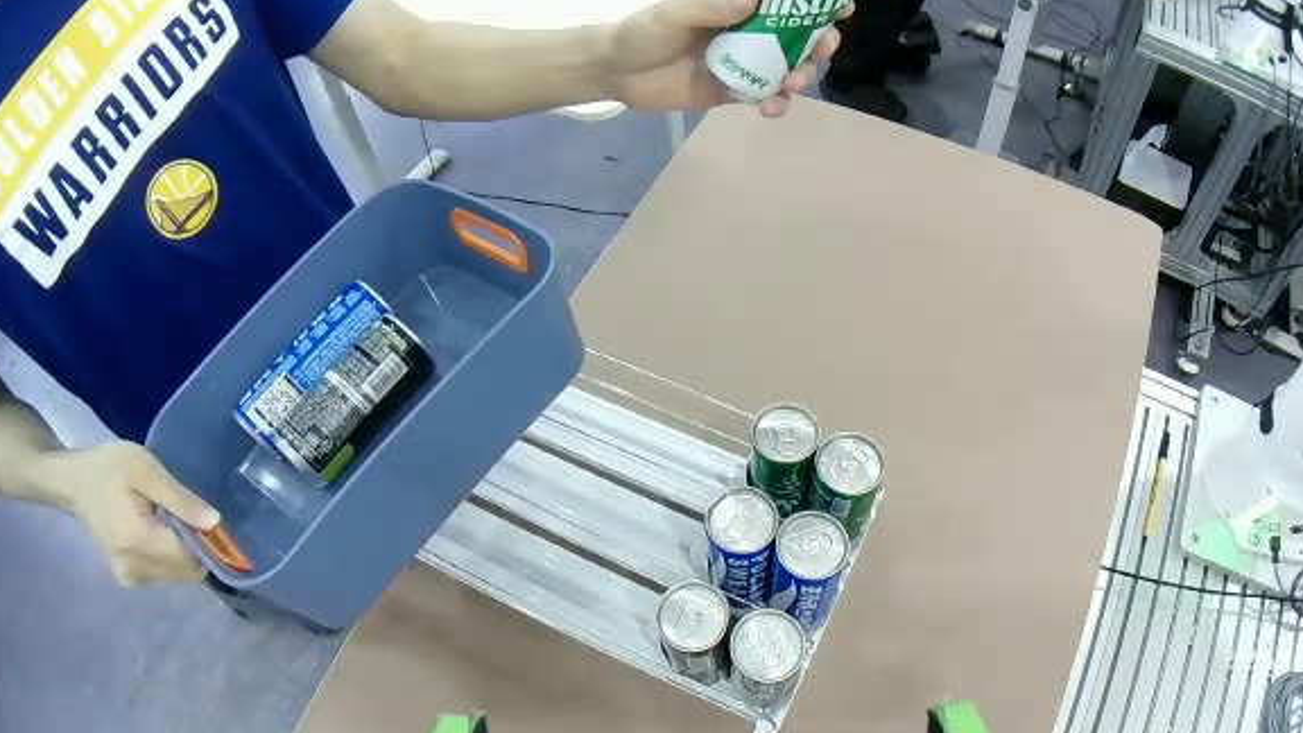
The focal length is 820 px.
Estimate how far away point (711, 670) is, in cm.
59.8
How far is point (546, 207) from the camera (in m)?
2.140
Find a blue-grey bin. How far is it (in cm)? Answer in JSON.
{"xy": [473, 259], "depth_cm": 57.3}
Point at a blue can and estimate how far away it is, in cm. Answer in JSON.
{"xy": [740, 521], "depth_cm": 57.0}
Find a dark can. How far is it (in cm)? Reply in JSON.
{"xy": [851, 462], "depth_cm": 58.8}
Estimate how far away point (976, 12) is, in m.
2.601
